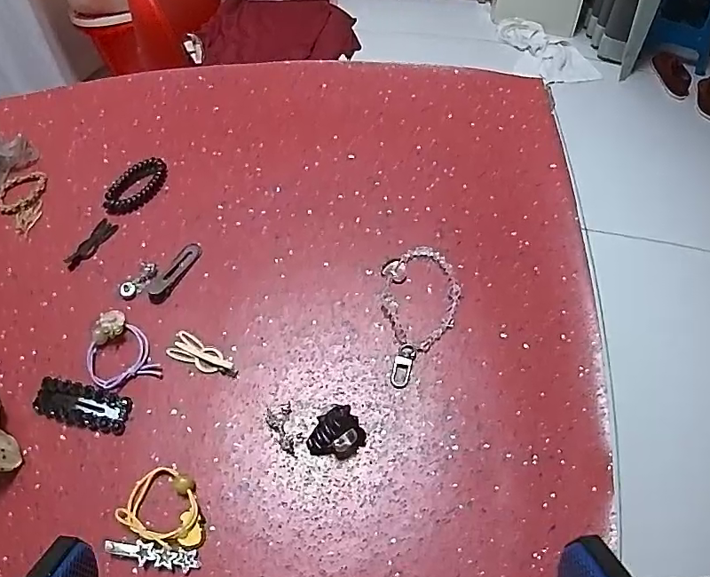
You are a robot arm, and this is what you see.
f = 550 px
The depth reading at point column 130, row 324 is 15 inches.
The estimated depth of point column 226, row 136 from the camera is 20 inches.
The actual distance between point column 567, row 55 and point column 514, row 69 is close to 8 inches.
